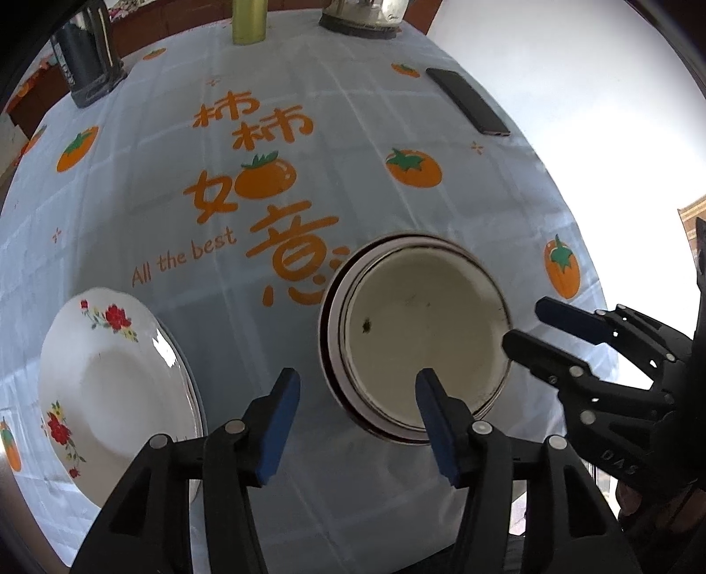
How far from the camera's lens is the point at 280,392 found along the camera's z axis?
3.81 inches

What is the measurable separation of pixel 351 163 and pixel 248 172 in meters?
0.098

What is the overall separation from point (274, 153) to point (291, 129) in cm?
3.9

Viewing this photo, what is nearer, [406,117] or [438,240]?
[438,240]

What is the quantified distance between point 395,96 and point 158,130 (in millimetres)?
304

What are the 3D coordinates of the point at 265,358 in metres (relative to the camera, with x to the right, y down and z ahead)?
(-0.065, 0.039, 0.186)

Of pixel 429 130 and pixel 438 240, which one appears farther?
pixel 429 130

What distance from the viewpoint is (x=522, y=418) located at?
0.218m

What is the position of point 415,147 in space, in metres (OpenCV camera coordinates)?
(0.066, -0.173, 0.259)

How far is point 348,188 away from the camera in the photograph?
230mm

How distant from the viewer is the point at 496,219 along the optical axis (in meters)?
0.260

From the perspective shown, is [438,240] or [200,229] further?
[200,229]

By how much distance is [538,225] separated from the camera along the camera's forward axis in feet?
0.909

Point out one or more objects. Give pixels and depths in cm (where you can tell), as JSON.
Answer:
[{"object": "white flowered plate", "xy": [110, 397]}, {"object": "cream bowl", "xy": [423, 335], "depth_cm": 18.7}]

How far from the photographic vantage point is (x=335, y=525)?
0.546 ft

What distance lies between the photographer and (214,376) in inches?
6.91

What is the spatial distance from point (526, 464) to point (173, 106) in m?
0.444

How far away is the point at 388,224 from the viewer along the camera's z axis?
0.750 feet
